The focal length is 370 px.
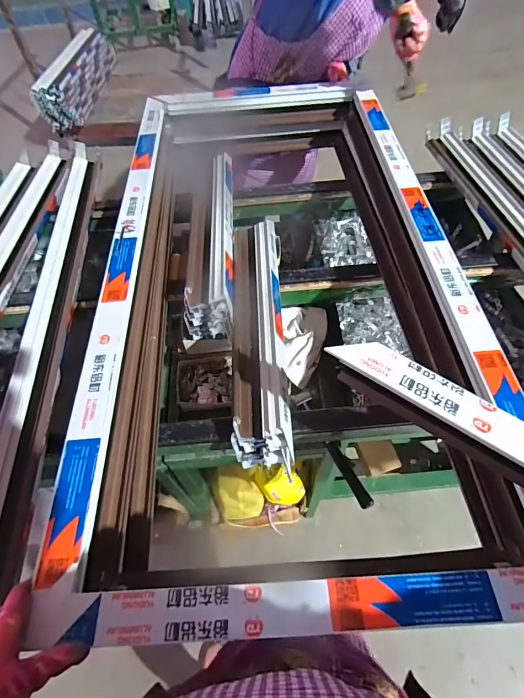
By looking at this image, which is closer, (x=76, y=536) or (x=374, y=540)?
(x=76, y=536)

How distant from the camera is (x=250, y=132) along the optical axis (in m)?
1.09

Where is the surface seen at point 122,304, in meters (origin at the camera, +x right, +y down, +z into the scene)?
(-0.220, -0.070, 0.590)

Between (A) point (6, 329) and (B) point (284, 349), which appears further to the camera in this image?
(A) point (6, 329)

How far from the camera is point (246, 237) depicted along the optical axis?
2.660ft

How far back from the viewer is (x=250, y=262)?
2.549ft

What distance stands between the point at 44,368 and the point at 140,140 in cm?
56.2

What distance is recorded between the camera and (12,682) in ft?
1.03

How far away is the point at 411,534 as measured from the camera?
1.40 meters

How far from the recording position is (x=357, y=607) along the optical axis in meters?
0.35

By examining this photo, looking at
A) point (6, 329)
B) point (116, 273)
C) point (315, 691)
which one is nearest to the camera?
point (315, 691)

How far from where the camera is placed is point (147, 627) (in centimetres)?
35.4

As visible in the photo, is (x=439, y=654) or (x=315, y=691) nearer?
(x=315, y=691)

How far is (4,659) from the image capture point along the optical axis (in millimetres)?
328

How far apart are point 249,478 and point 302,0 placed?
116.3 centimetres

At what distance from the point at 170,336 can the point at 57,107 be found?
2206 mm

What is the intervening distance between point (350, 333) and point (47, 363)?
0.64 meters

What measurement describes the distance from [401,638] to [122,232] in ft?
4.53

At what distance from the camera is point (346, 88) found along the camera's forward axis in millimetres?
988

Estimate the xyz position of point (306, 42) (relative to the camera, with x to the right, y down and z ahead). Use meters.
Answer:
(0.113, -0.783, 0.956)

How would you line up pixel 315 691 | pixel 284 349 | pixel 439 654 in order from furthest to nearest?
pixel 439 654 > pixel 284 349 > pixel 315 691

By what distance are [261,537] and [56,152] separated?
4.382 ft

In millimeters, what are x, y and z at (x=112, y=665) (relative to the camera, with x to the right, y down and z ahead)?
(-453, 961, 1137)
